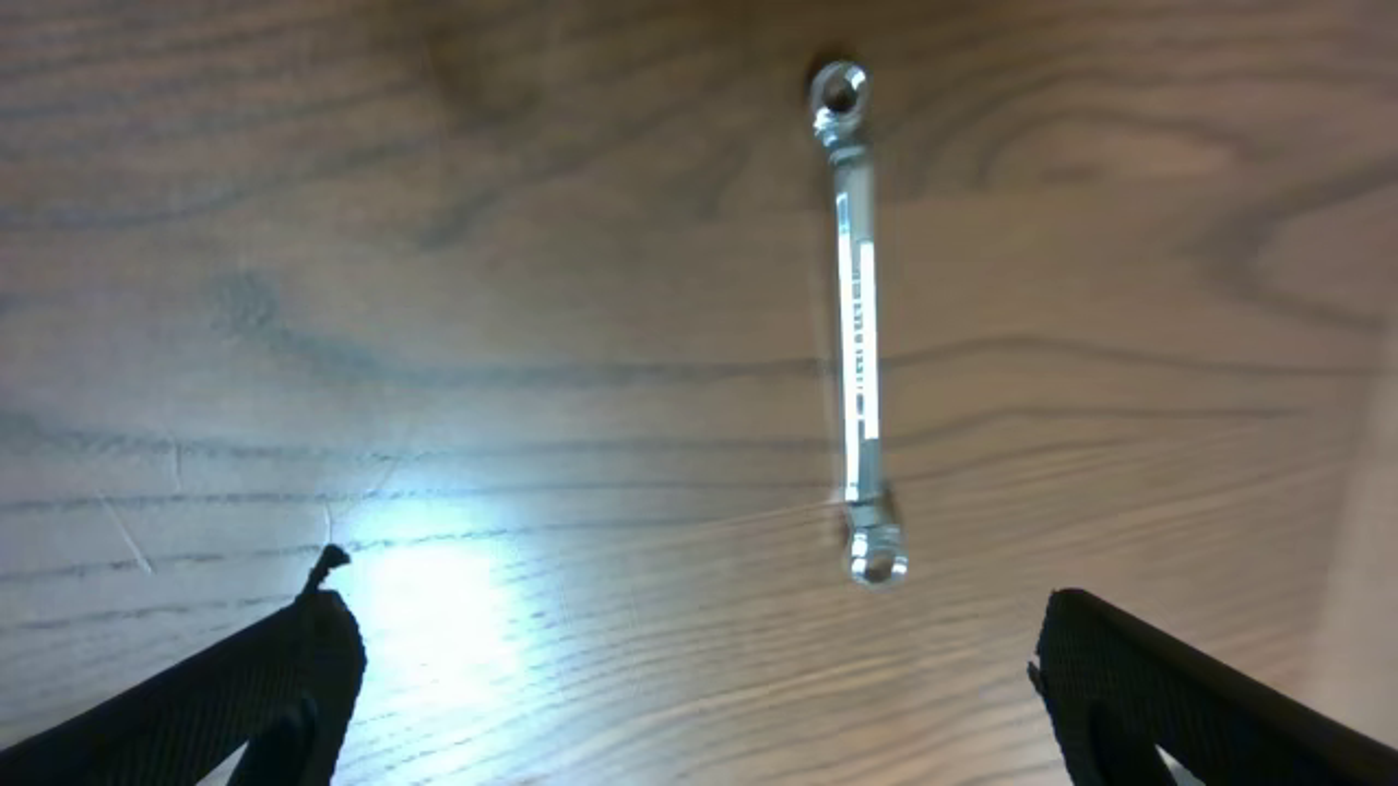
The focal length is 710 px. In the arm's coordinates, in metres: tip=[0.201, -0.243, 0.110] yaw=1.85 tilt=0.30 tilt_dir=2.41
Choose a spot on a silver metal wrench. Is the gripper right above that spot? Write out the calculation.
Silver metal wrench: pixel (877, 555)
Going straight down, the gripper lands at: (590, 398)
Error right in the picture ≈ 0.091 m
Error up in the picture ≈ -0.056 m
Picture right, in the arm's axes = (cos(yaw), sin(yaw)) = (cos(1.85), sin(1.85)) = (-0.276, 0.961)
Picture up, in the arm's axes = (-sin(yaw), cos(yaw)) = (-0.961, -0.276)
Move = error right × picture right + error up × picture up = 0.091 × (-0.276, 0.961) + (-0.056) × (-0.961, -0.276) = (0.029, 0.103) m
Goal = tip + move = (0.201, -0.243) + (0.029, 0.103) = (0.230, -0.140) m
Length of the move = √(0.029² + 0.103²) = 0.107 m
Lined up (within 0.02 m)? 0.107 ≥ 0.02, so no
